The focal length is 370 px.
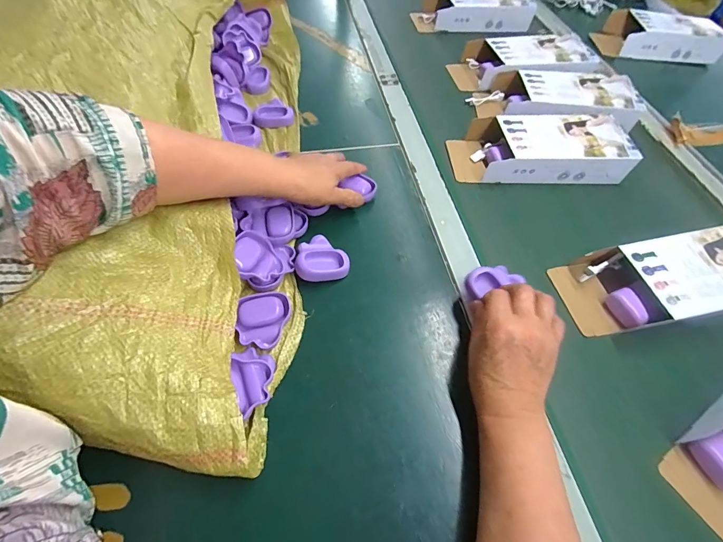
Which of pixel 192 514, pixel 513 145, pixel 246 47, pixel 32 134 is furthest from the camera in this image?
pixel 246 47

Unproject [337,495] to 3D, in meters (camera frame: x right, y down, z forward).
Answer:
(-0.021, 0.196, 0.323)

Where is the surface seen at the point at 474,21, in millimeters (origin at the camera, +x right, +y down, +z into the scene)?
(237, -521, 771)

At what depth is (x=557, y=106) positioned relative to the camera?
564 millimetres

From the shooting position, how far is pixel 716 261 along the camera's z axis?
409mm

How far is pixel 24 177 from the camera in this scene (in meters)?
0.259

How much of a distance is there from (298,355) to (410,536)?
186 millimetres

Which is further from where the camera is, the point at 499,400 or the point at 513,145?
the point at 513,145

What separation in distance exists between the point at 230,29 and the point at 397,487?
71.5 centimetres

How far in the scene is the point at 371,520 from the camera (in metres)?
0.311

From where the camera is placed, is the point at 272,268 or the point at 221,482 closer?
the point at 221,482

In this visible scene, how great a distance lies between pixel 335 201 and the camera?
1.476ft

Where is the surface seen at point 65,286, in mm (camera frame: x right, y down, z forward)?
(-242, 13, 302)

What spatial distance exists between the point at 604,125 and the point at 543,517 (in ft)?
1.712

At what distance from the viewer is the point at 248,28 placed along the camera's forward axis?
25.46 inches

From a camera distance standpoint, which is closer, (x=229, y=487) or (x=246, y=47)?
(x=229, y=487)

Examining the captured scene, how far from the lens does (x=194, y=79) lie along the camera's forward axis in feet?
1.546

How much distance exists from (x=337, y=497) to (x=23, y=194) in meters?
0.334

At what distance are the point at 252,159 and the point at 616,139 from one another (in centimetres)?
49.7

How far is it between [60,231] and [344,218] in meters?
0.295

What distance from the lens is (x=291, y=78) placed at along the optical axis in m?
0.645

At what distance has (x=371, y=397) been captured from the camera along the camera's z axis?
368mm

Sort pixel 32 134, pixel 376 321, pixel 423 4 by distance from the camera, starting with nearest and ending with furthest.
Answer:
pixel 32 134, pixel 376 321, pixel 423 4
